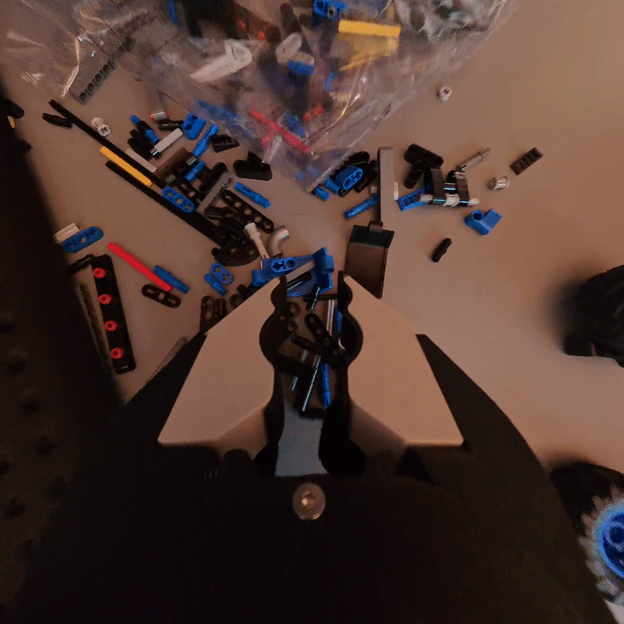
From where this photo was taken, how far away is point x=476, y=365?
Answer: ~0.166 meters
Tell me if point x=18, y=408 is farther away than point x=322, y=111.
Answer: No
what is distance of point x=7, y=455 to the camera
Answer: ~0.141 meters
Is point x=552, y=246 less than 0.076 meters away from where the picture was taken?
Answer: No
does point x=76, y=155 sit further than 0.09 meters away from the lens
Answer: Yes
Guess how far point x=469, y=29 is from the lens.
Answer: ~0.188 meters
